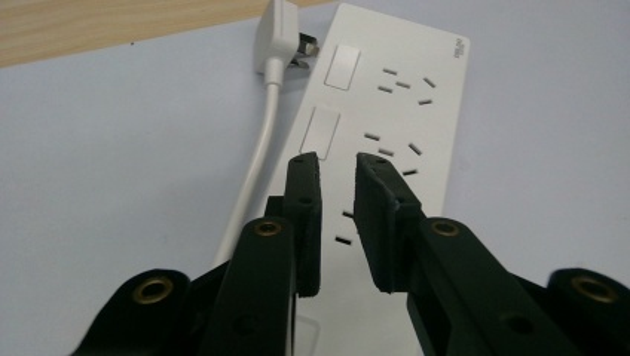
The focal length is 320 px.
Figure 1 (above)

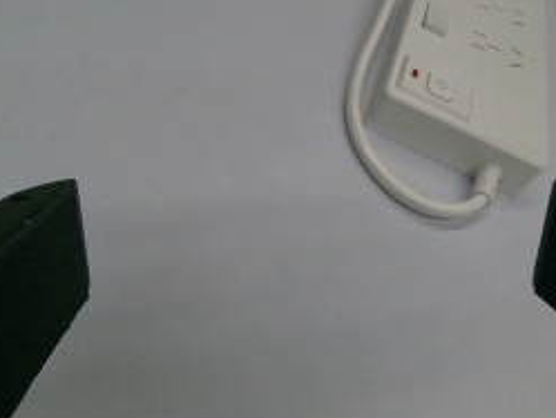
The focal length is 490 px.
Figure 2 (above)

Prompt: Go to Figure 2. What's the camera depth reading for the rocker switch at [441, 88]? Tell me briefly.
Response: Estimated at 23.1 centimetres.

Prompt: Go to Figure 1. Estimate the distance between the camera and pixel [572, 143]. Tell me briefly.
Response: Roughly 20.1 centimetres.

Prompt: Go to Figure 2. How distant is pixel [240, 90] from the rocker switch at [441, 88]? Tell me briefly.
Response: Roughly 9.6 centimetres.

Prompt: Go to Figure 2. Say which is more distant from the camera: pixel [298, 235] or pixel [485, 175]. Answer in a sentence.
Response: I think pixel [485, 175].

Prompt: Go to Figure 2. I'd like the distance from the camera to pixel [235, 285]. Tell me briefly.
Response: 17.6 centimetres, roughly.

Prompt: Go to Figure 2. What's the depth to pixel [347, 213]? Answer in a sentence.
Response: It's roughly 20.7 centimetres from the lens.

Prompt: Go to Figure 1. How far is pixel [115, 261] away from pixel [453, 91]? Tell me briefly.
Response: Just about 20.3 centimetres.

